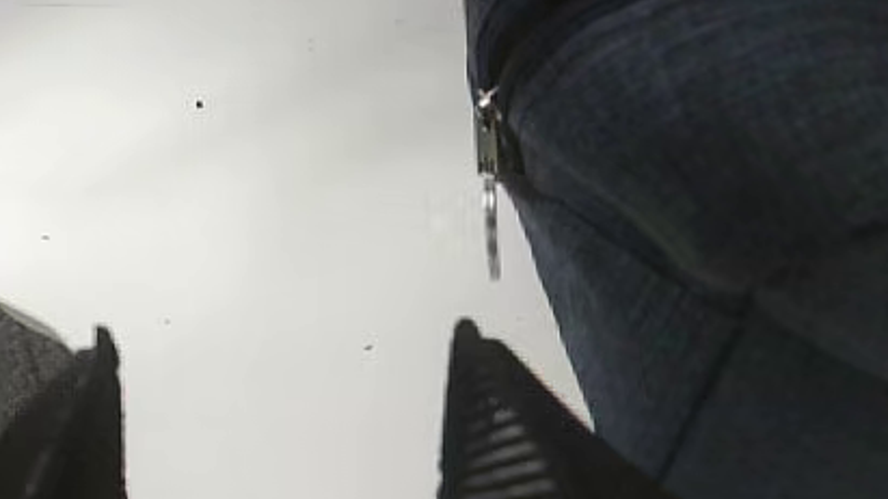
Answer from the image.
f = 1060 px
How far is the zipper slider seen at (x=485, y=135) laterally from where the fingertips are, in cm?
right by 4.4
How far is the lunch bag seen at (x=761, y=137) laterally from where the fingertips are, in cm?
right by 7.0
I want to know how far the zipper slider seen at (x=485, y=135) is from the camera. Report lengths in cm.
21.9
